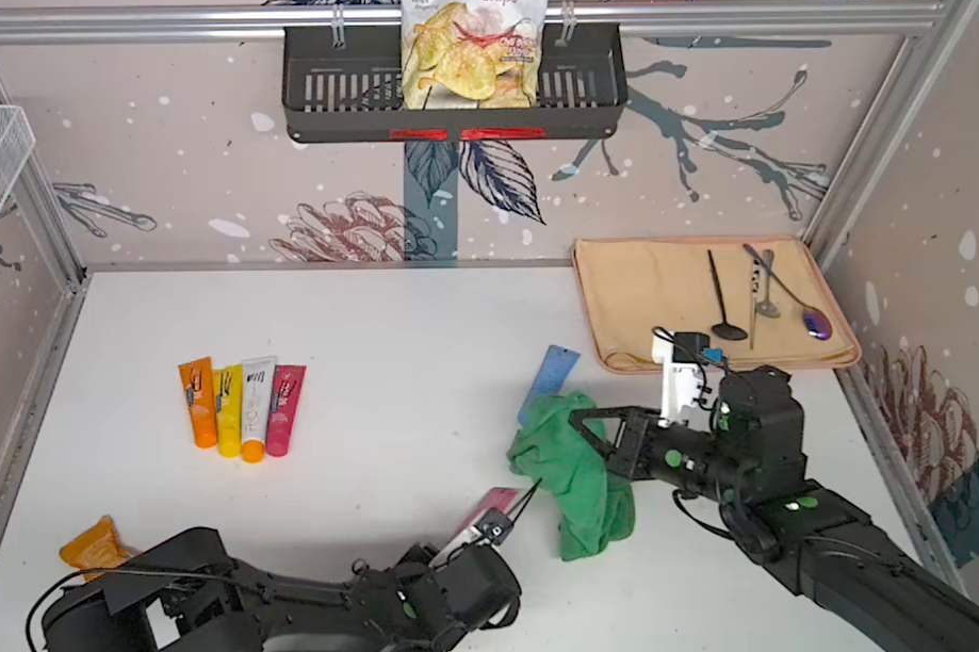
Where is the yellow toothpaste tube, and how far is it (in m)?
(228, 381), 1.082 m
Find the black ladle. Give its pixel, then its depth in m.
(727, 330), 1.142 m
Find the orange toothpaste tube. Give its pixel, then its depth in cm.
(198, 377), 108.7 cm
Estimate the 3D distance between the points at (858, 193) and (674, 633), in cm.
70.7
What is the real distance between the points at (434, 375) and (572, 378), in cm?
19.7
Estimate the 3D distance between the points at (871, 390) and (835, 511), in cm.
61.7
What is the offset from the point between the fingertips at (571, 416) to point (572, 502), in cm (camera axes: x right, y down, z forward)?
0.1, 9.1, 0.0
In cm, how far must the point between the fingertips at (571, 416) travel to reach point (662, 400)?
10.8
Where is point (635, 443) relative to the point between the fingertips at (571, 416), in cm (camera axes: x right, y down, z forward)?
3.7, 1.5, -10.1
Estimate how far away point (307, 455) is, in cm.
100.5
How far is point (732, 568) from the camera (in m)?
0.728
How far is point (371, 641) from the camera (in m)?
0.592
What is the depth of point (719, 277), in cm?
120.4
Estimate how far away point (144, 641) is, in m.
0.480
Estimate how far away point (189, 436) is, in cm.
102.9
